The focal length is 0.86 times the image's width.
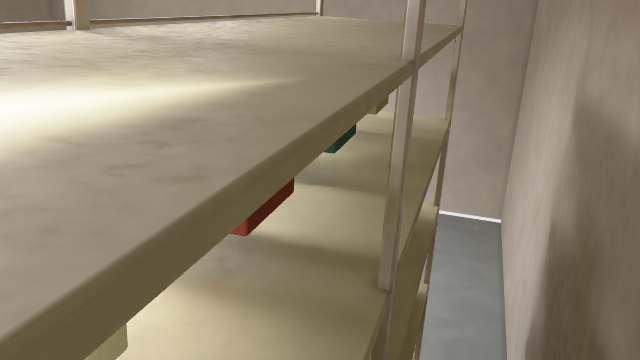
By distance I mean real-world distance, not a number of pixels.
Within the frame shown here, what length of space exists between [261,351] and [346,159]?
1.273 metres

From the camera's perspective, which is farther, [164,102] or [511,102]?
[511,102]

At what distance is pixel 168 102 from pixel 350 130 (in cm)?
144.0

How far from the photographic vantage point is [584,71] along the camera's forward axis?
255.3 centimetres

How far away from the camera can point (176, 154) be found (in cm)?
36.5

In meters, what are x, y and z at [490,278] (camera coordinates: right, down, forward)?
(1.548, 0.894, 4.998)

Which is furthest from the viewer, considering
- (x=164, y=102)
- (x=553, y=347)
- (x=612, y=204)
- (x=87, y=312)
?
(x=553, y=347)

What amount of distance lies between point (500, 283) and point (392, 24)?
10.362ft

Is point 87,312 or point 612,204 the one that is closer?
point 87,312

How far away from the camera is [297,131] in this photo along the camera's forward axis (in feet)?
1.463

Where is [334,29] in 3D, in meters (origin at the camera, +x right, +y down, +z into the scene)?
(0.050, -0.514, 1.881)

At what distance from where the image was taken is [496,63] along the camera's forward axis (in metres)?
5.915

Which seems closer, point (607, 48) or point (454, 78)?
point (607, 48)

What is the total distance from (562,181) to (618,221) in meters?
1.100

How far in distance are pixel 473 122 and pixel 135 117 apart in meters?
6.030

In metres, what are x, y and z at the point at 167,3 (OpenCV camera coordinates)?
(-1.882, -2.179, 6.797)

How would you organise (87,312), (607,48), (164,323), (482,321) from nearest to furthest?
1. (87,312)
2. (164,323)
3. (607,48)
4. (482,321)

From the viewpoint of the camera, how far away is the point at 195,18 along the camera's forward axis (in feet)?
5.795

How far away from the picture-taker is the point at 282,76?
2.423 ft

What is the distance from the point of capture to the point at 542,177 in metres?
3.433

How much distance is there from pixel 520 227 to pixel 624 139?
104.03 inches

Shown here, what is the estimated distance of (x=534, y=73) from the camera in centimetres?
493.6

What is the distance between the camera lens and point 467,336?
4103 millimetres
